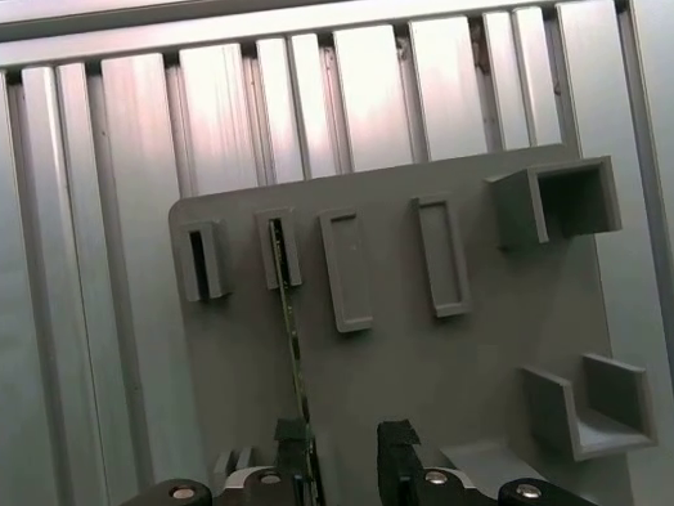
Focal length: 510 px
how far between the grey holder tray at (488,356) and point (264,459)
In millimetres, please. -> Around 120 mm, point to point.
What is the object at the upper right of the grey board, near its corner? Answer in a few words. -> A grey, open box-shaped holder
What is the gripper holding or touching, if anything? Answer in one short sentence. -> The left finger appears to be touching a thin, flat strip seen edge-on, but the gripper is open and not clamped on it.
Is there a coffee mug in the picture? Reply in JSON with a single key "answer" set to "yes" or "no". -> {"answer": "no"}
